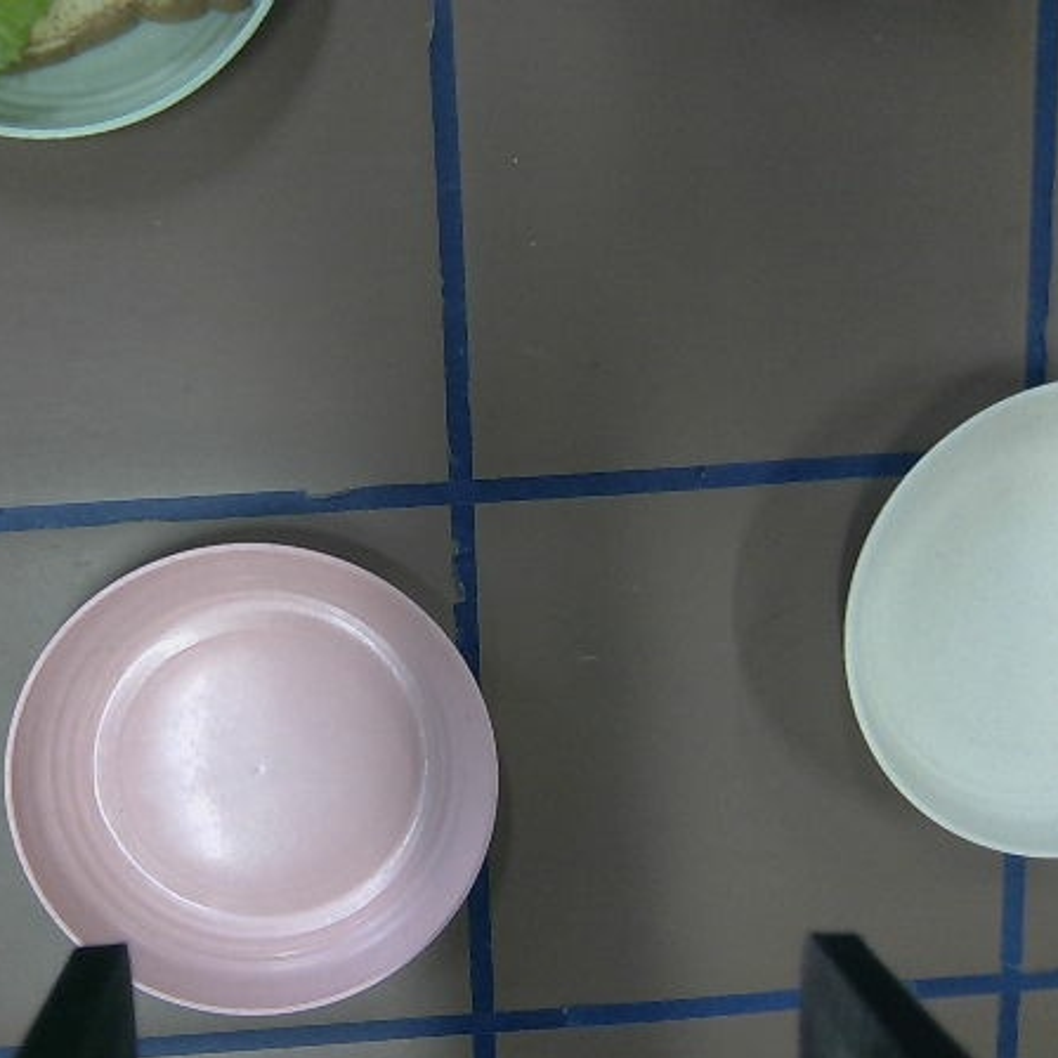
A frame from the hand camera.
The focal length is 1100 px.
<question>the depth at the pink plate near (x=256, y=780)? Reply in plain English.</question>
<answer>47.3 cm from the camera.</answer>
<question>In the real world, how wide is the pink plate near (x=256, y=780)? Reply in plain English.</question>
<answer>Around 20.3 cm, I'd say.</answer>
